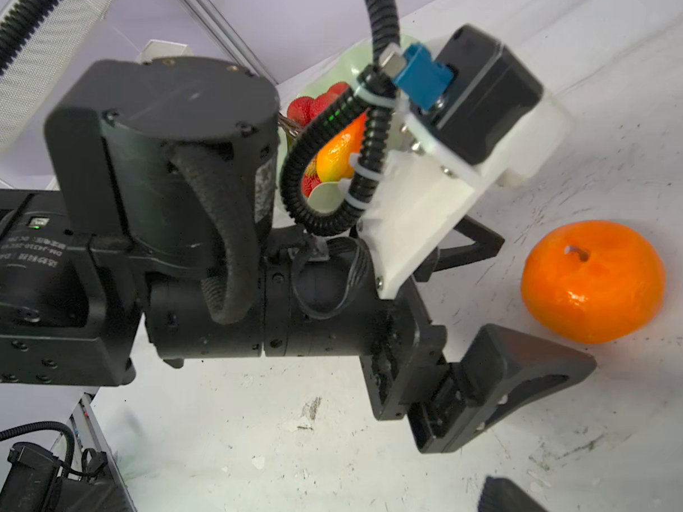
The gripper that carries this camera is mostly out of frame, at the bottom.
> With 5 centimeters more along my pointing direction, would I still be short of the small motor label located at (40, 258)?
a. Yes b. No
a.
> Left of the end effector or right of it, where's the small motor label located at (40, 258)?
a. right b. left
b.
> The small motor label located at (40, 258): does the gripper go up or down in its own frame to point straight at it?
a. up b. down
a.
